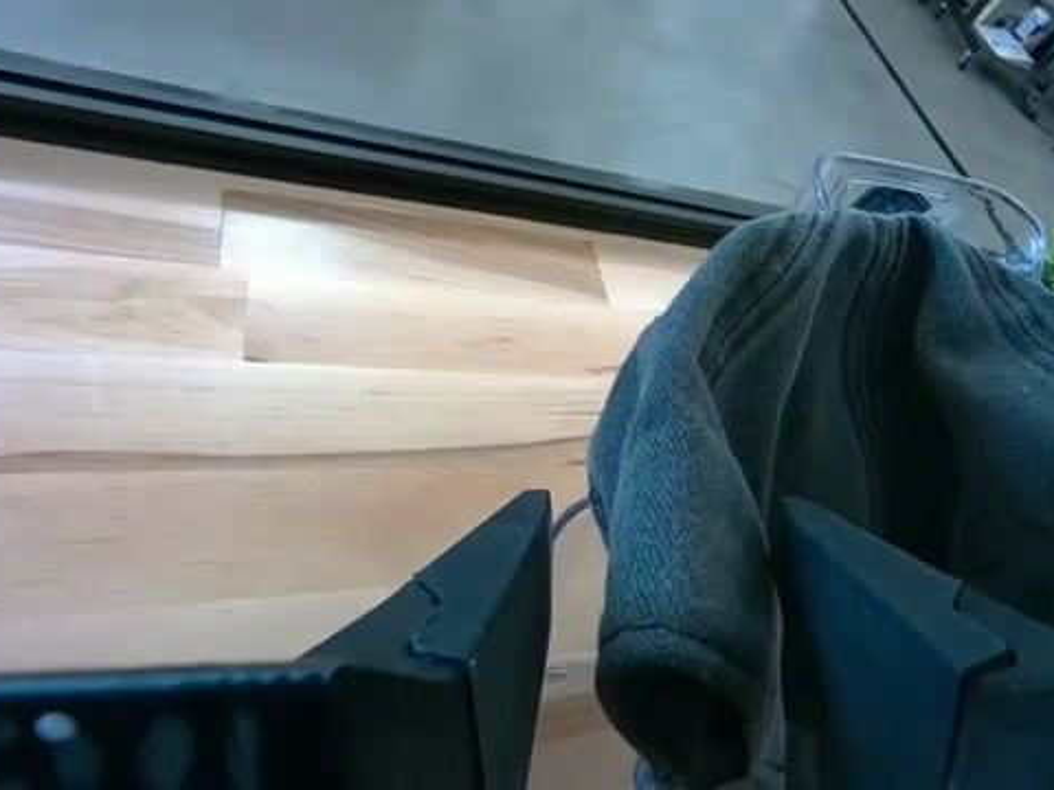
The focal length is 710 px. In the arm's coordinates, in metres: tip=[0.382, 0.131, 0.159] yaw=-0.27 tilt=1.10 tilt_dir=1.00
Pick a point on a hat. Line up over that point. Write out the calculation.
Hat: at (673, 639)
Where the gripper would land: (673, 525)
Offset right in the picture ≈ -0.003 m
Offset up in the picture ≈ -0.019 m
Picture right, in the arm's axes = (cos(yaw), sin(yaw)) = (cos(-0.27), sin(-0.27)) = (0.964, -0.267)
Picture up, in the arm's axes = (-sin(yaw), cos(yaw)) = (0.267, 0.964)
Move = offset right · picture right + offset up · picture up = -0.003 · (0.964, -0.267) + (-0.019) · (0.267, 0.964) = (-0.008, -0.018) m
Target = tip + move = (0.382, 0.131) + (-0.008, -0.018) = (0.374, 0.113) m
Length of the move = √((-0.008)² + (-0.018)²) = 0.01970 m
Lined up to begin with (within 0.02 m)? 0.01970 < 0.02, so yes
